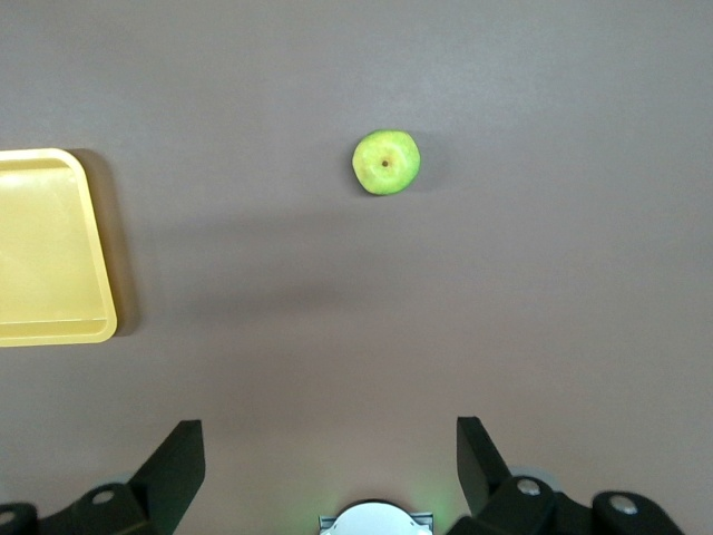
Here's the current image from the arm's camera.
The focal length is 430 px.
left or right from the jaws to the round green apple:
Right.
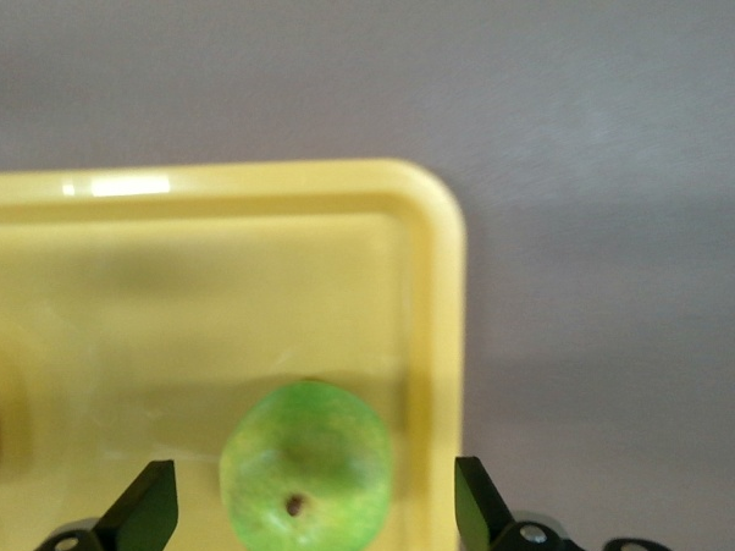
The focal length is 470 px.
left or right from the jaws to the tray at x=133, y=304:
Left.
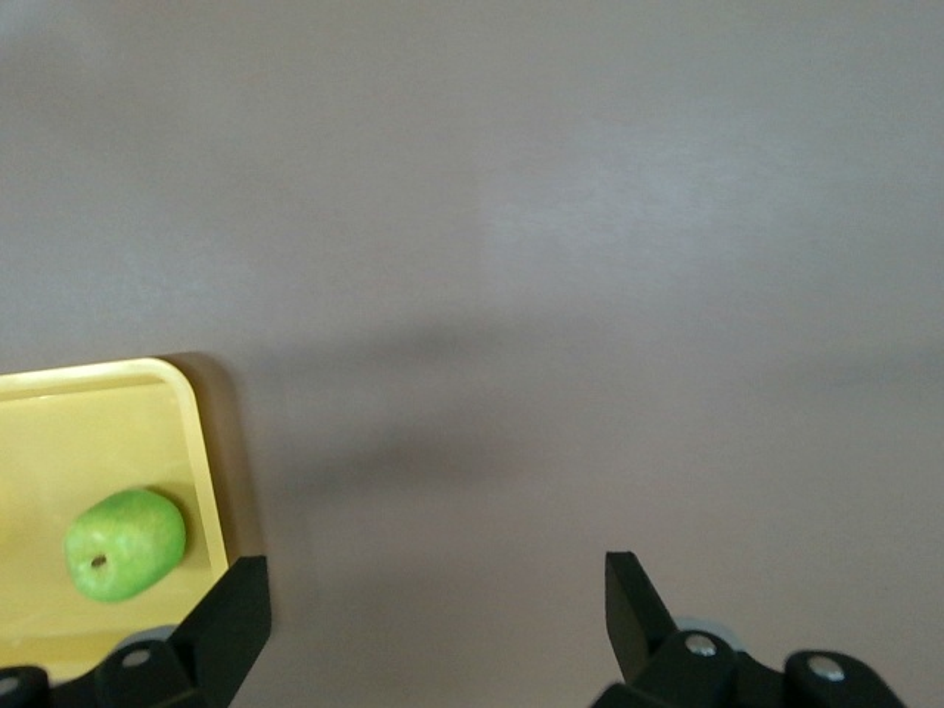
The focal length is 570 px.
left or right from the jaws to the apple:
Left.
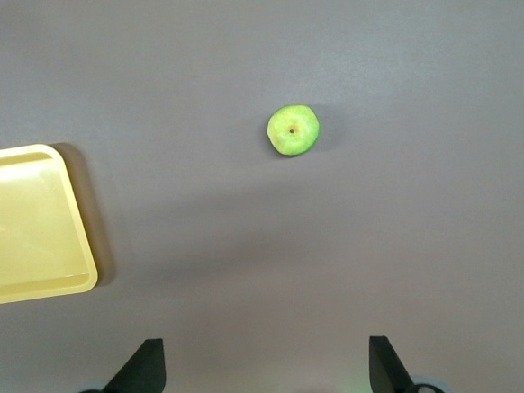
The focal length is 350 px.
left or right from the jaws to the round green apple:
Right.
